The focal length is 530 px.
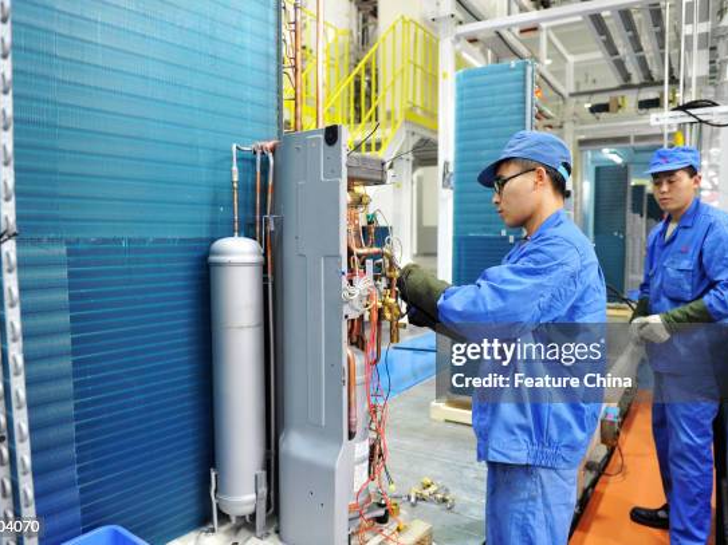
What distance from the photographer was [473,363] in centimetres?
232

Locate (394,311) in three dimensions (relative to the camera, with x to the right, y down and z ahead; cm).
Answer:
(13, 16, 221)

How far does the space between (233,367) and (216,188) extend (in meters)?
0.75

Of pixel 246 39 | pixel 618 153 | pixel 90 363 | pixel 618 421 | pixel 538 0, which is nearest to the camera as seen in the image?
pixel 90 363

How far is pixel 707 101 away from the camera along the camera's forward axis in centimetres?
379

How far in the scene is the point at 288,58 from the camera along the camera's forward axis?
2.73 m

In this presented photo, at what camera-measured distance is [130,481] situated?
200cm

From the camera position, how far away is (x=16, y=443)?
154 cm

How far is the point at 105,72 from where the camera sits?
1847mm

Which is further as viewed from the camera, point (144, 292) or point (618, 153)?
point (618, 153)

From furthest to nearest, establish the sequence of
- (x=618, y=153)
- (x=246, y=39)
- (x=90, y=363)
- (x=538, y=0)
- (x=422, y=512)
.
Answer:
(x=618, y=153)
(x=538, y=0)
(x=422, y=512)
(x=246, y=39)
(x=90, y=363)

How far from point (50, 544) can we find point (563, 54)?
8833mm

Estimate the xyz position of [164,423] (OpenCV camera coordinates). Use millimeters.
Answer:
(-794, 602, 2101)

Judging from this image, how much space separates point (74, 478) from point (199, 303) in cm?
76

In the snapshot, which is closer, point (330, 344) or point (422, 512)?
point (330, 344)

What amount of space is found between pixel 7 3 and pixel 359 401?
179cm

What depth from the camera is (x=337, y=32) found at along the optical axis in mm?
7315

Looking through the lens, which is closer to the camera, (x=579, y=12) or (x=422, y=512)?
(x=422, y=512)

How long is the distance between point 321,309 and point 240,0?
4.46 ft

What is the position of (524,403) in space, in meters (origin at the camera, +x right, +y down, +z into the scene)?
(0.52, 0.42, 1.70)

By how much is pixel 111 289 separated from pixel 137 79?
77 centimetres

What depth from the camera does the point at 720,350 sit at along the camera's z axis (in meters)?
2.52

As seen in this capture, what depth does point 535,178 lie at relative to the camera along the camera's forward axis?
5.77 feet
